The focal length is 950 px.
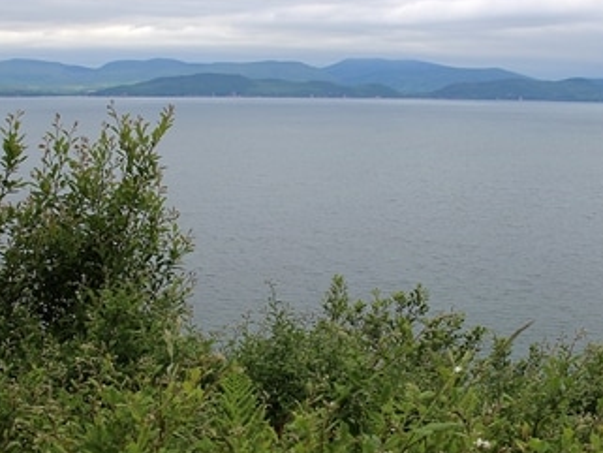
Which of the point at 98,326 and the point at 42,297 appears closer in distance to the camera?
the point at 98,326

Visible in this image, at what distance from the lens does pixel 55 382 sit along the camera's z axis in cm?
655

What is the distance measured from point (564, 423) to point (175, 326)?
9.72ft

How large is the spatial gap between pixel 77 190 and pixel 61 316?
1227 mm

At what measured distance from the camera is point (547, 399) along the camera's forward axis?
559 centimetres

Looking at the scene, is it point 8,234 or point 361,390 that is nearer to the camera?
point 361,390

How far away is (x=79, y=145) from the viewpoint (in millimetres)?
9269

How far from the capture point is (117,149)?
9.14 m

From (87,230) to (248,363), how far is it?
8.83 ft

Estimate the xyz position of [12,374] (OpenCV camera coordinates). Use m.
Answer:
(-2.10, 1.08, 6.83)

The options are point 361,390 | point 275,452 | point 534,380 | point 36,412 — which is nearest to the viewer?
point 275,452

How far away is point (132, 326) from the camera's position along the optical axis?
24.0 feet

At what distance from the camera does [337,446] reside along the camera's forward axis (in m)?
3.77

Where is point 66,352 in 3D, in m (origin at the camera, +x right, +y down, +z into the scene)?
(-1.76, 0.94, 7.07)

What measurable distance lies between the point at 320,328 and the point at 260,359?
0.97m

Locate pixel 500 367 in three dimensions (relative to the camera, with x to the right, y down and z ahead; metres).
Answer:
(1.64, 1.16, 7.83)

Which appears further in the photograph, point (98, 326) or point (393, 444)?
point (98, 326)

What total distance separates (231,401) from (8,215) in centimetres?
497

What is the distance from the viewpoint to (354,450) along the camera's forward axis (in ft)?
13.8

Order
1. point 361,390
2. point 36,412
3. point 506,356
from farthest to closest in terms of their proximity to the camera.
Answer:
point 506,356 > point 361,390 > point 36,412

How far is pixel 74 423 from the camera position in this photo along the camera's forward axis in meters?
4.06

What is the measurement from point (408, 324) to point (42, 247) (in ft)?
11.5

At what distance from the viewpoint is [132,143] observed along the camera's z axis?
9.03 m
